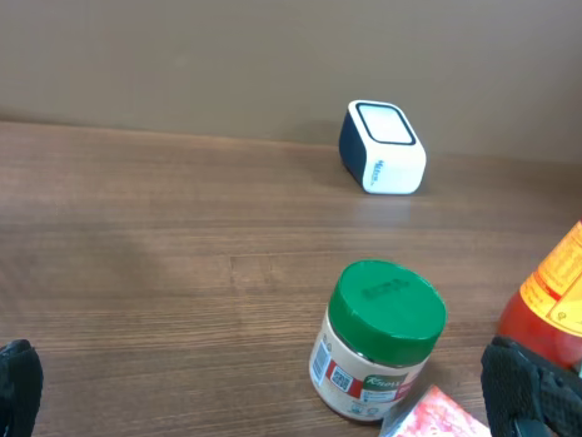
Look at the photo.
How far does the camera sit from the point at (38, 13)?
[1] 0.83 meters [2] 0.47 meters
2
how far apart the point at (540, 13) and the point at (205, 413)
[1] 0.28 meters [2] 0.71 meters [3] 0.17 meters [4] 0.45 meters
2
I'm trying to figure out if the point at (485, 36) or the point at (369, 135) is closer to the camera. Which?
[1] the point at (369, 135) [2] the point at (485, 36)
1
